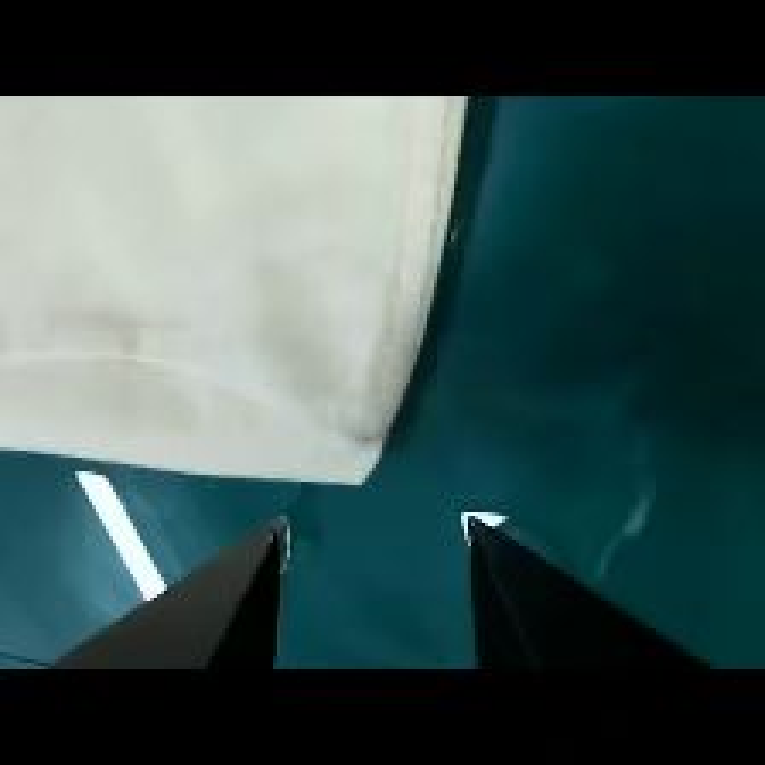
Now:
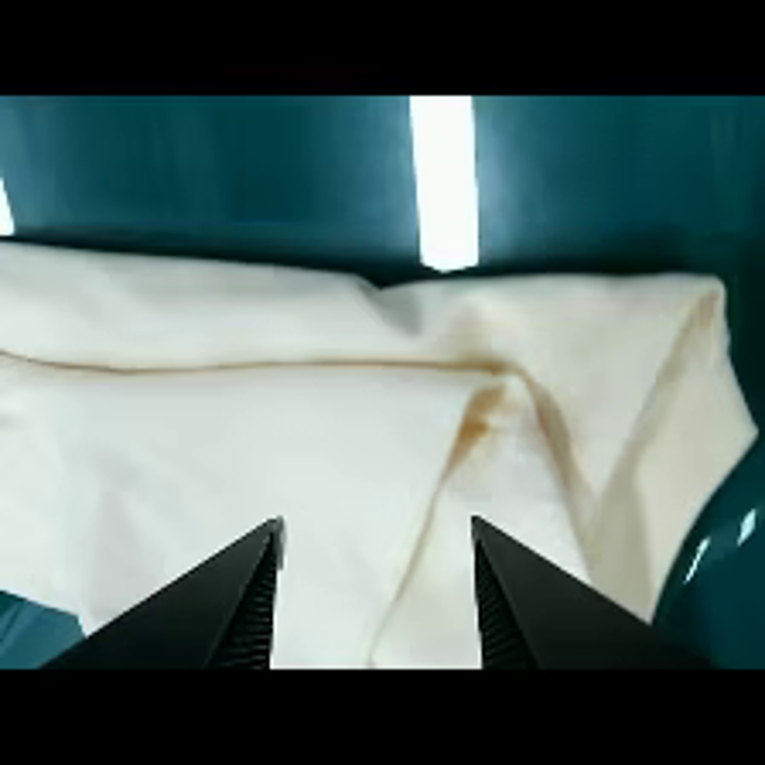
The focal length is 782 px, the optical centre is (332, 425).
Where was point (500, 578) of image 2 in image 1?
on the gripper
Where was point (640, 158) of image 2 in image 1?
out of view
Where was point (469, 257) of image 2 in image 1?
out of view
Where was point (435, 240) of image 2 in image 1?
out of view
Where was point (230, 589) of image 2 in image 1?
on the gripper
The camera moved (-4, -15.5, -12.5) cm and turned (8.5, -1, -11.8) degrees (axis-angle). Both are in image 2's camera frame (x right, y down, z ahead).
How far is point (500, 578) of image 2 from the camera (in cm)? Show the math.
Same point in image 1: it moves with the camera, so can't triangulate
Estimated depth ≈ 14.8 cm
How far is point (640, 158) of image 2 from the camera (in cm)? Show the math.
Same point in image 1: out of view, so can't triangulate
Estimated depth ≈ 20.6 cm
